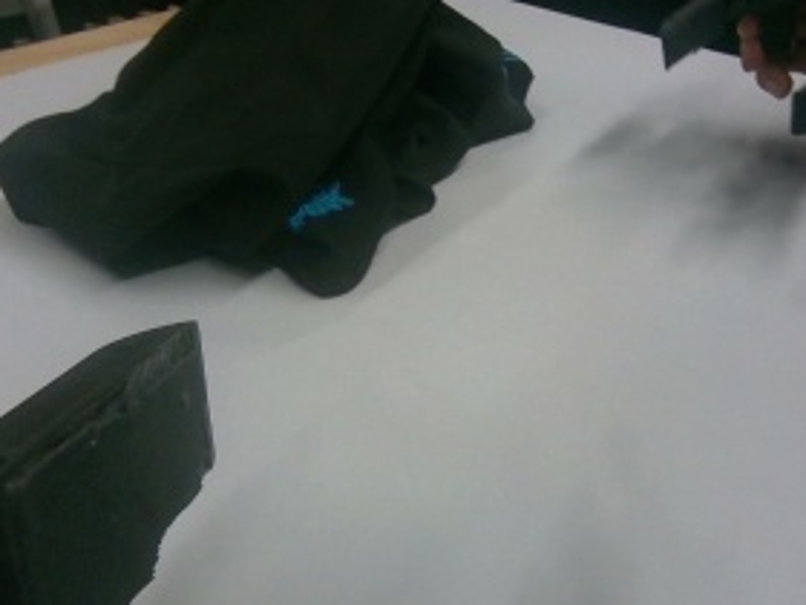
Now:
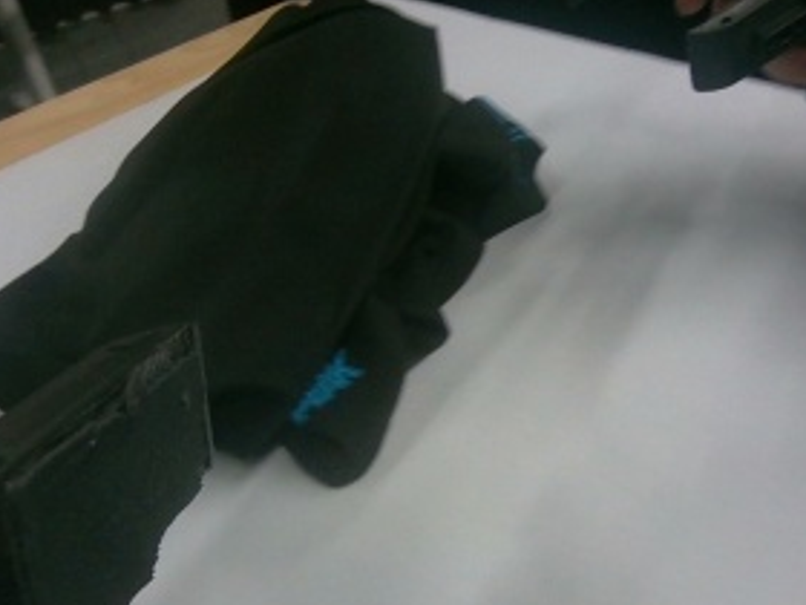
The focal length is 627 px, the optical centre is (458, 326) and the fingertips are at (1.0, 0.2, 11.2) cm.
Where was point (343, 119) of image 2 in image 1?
out of view
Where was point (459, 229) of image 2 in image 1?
[450, 120]
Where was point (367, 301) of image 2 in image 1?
[361, 133]
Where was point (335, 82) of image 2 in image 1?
out of view
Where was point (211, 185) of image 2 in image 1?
[232, 46]
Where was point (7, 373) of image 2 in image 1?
[41, 178]
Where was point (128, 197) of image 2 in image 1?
[156, 61]
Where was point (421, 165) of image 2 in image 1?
[413, 35]
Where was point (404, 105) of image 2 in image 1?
out of view
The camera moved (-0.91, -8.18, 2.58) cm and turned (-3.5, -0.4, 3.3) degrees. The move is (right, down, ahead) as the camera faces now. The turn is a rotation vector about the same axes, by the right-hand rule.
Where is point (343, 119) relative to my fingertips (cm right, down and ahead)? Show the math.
Match in image 1: out of view, so can't triangulate
Estimated depth ≈ 23.9 cm
Right of the camera = (x - centre x) * depth / focal length = (343 - 458) * 23.9 / 627 = -4.4 cm
Down from the camera = (y - centre y) * depth / focal length = (119 - 326) * 23.9 / 627 = -7.9 cm
Offset = (right, down, depth) - fingertips = (-4.4, -7.9, 23.9) - (1.0, 0.2, 11.2) = (-5.4, -8.1, 12.7) cm
If I closed now, would that point be between the fingertips? no
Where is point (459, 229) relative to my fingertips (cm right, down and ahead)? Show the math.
Match in image 1: (450, 120)
Lens distortion: small
Corrected for the turn = (450, 120) rotated by (3.5, 0.4, -3.3) degrees = (441, 77)
Shift in y = 77 - 229 = -152 px
Pixels from centre = 77 - 326 = -249 px
Depth = (focal length * move down - pixels from centre * move ahead) / shift = (627 * (-8.18) - (-249) * 2.58) / (-152) = (-5128.86 - (-642.42)) / (-152) = -4486.44 / (-152) = 29.5 cm
Right of the camera = (x - centre x) * depth / focal length = (459 - 458) * 29.5 / 627 = 0.0 cm
Down from the camera = (y - centre y) * depth / focal length = (229 - 326) * 29.5 / 627 = -4.6 cm
Offset = (right, down, depth) - fingertips = (0.0, -4.6, 29.5) - (1.0, 0.2, 11.2) = (-1.0, -4.8, 18.3) cm
If I closed now, would that point be between the fingertips? no
